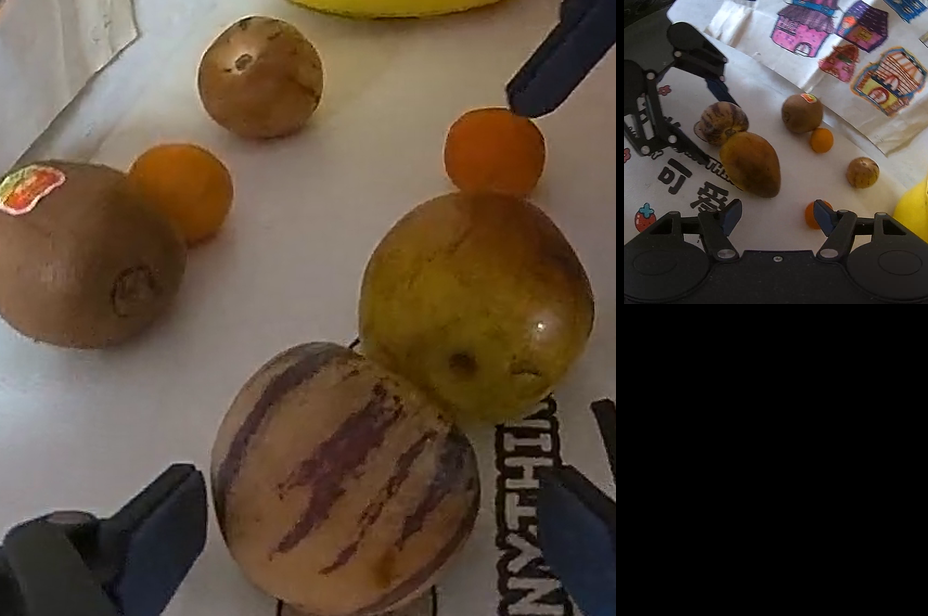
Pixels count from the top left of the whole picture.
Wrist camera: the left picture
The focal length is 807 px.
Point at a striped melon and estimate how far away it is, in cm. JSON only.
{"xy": [344, 480], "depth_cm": 12.6}
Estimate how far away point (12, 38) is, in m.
0.237
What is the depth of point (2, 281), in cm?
19.3
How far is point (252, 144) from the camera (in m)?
0.305
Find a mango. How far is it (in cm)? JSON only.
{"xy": [475, 307], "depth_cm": 15.4}
